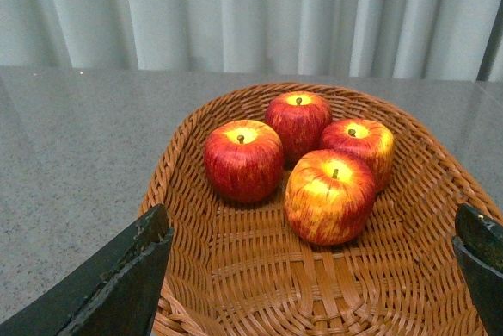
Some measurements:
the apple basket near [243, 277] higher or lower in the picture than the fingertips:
lower
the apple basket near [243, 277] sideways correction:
3.1 cm to the left
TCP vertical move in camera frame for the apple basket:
down
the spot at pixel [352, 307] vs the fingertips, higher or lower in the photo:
lower
